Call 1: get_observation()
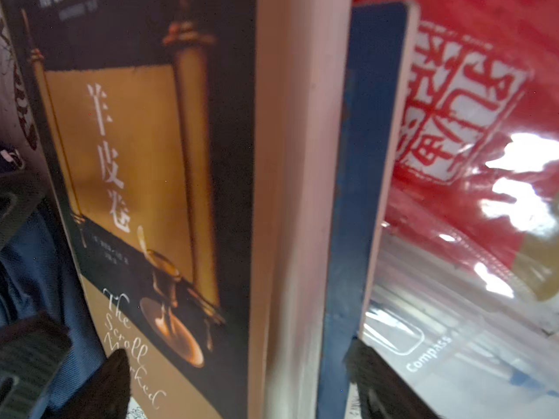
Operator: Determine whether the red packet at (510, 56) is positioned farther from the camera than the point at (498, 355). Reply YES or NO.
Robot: NO
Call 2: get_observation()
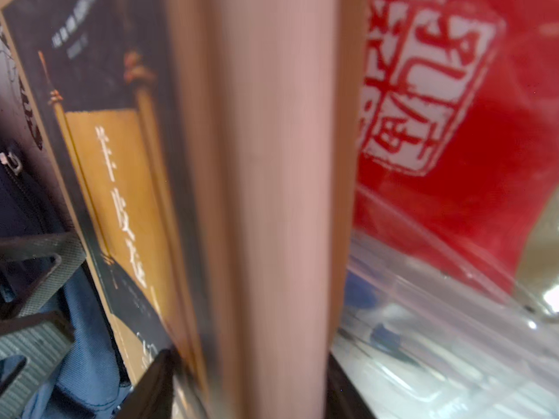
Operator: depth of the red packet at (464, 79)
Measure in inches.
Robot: 2.8 in
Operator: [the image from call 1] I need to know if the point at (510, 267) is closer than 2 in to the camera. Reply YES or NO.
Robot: NO
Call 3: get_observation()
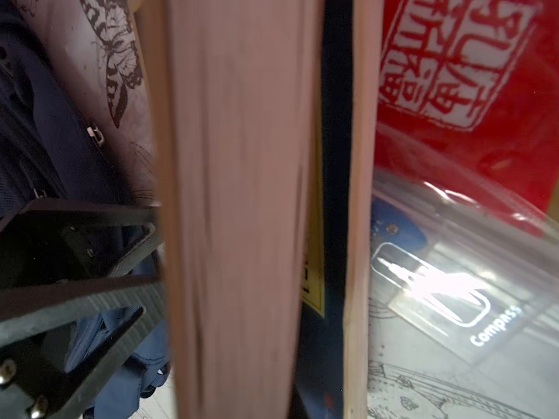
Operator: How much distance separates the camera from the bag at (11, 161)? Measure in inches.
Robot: 7.9 in
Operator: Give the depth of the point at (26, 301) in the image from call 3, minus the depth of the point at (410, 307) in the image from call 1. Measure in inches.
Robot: -1.2 in
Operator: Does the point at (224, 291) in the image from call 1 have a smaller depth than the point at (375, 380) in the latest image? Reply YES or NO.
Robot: YES
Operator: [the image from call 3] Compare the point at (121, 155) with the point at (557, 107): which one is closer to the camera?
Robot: The point at (557, 107)
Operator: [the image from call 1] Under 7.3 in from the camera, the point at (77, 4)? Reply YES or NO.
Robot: YES
